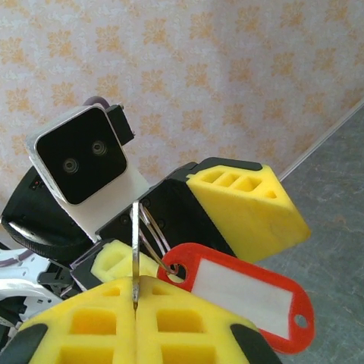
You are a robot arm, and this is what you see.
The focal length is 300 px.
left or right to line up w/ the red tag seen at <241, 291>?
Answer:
Right
